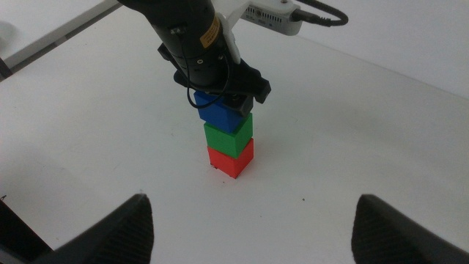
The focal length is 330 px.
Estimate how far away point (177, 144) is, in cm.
56.0
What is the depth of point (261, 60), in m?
0.682
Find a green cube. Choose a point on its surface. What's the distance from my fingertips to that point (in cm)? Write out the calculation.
Where the fingertips would meet: pixel (253, 219), depth ~ 11.9 cm
Green cube: pixel (225, 142), depth ~ 46.1 cm
Forward = object depth - fingertip depth = 46.1 - 11.9 = 34.2 cm
Right of the fingertips ~ -2.0 cm
Down from the fingertips ~ -1.6 cm
Straight-line distance = sqrt(forward**2 + right**2 + down**2) = sqrt(34.2**2 + (-2.0)**2 + (-1.6)**2) = 34.3 cm
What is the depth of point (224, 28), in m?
0.305
